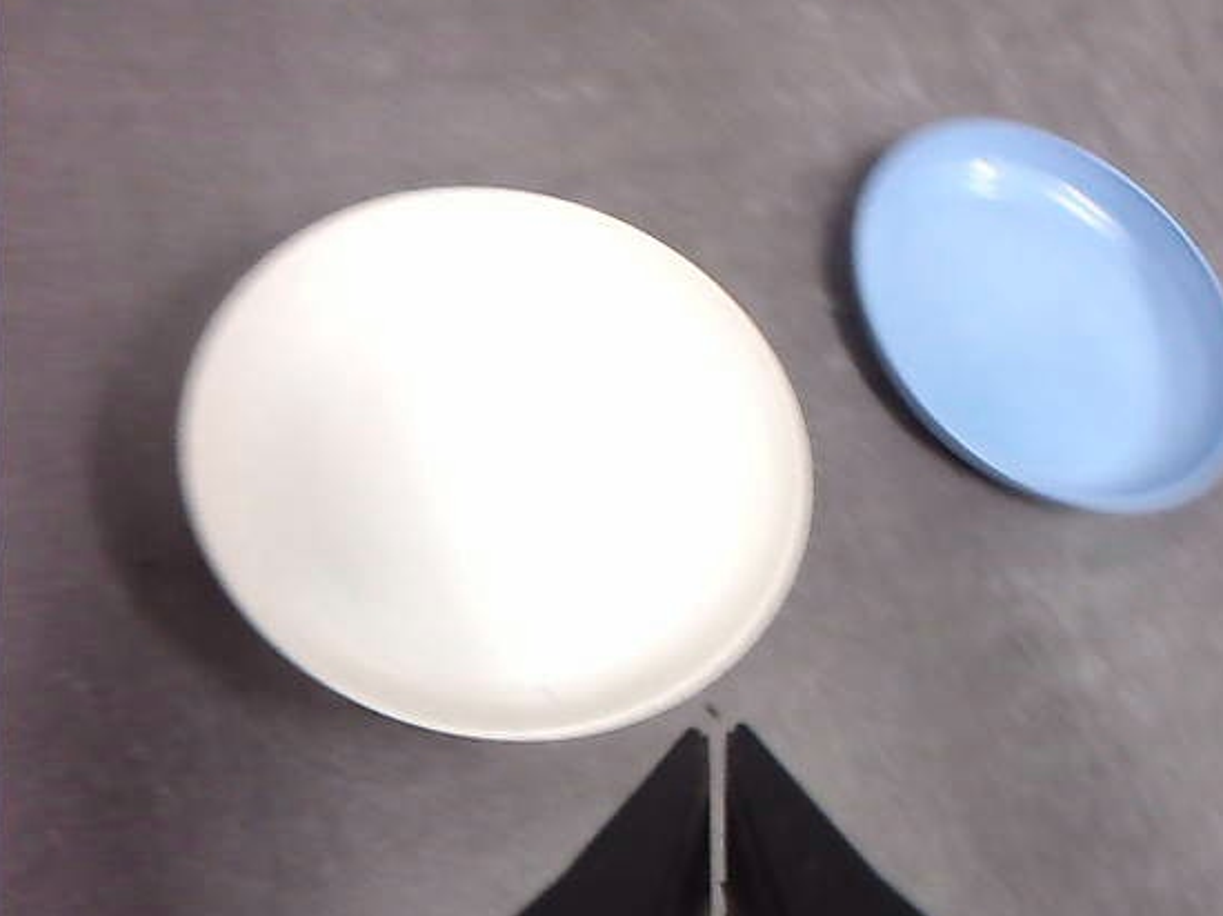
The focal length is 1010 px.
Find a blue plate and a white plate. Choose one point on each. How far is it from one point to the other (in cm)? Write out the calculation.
Blue plate: pixel (1050, 310), depth ≈ 47.7 cm
White plate: pixel (494, 459), depth ≈ 35.6 cm
Gap across the image ≈ 24.7 cm
Depth gap = 47.7 - 35.6 = 12.1 cm
Straight-line distance = √(gap across the image² + depth gap²) = √(24.7² + 12.1²) = 27.5 cm
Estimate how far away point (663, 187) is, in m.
0.43
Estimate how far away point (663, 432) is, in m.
0.38
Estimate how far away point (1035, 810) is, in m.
0.38
